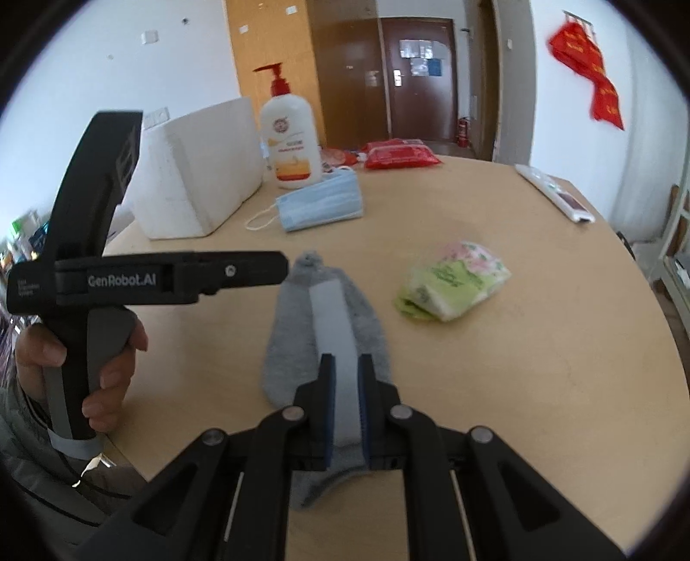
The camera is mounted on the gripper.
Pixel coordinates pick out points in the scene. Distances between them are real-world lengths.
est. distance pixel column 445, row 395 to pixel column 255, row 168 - 40.8 cm
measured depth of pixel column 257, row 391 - 15.1 cm
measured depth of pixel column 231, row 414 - 14.0 cm
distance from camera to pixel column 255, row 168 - 37.6 cm
